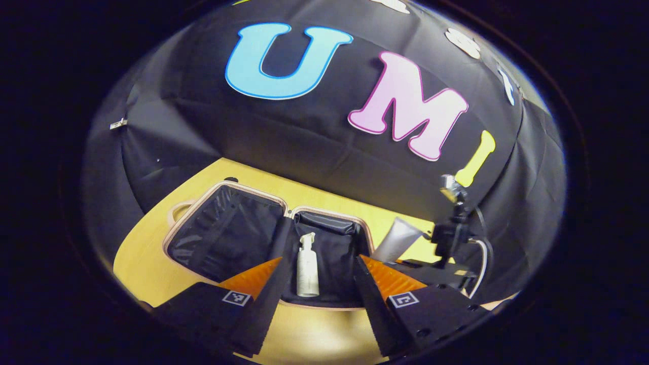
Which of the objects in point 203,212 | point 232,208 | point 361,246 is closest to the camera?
point 203,212

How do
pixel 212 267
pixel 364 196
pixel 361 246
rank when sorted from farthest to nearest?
pixel 364 196, pixel 361 246, pixel 212 267

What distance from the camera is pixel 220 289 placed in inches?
2.38

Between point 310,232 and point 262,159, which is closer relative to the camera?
point 310,232

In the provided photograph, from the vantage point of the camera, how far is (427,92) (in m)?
0.340

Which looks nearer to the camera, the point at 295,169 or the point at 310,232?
the point at 310,232

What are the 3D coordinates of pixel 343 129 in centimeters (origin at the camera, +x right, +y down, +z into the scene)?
(4.4, -18.4, 44.1)

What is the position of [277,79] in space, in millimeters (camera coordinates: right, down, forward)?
(-131, -315, 328)

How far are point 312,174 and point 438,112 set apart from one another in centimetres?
51.0

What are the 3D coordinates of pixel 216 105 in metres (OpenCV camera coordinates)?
(-0.361, -0.297, 0.379)

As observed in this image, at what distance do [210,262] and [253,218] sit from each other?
17.0 cm

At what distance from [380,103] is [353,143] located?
0.162 meters

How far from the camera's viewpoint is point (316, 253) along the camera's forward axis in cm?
38.5

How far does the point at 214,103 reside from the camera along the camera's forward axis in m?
0.371

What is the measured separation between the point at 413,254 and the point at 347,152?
1.633 ft

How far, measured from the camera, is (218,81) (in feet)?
1.016

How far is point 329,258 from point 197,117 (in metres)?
0.692

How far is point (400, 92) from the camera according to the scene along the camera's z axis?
0.349m

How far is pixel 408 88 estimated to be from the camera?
0.339 m

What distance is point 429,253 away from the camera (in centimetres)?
54.7

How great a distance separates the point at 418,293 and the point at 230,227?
1.223ft

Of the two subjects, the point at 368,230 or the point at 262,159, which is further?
the point at 262,159

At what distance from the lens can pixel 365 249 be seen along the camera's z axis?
397mm
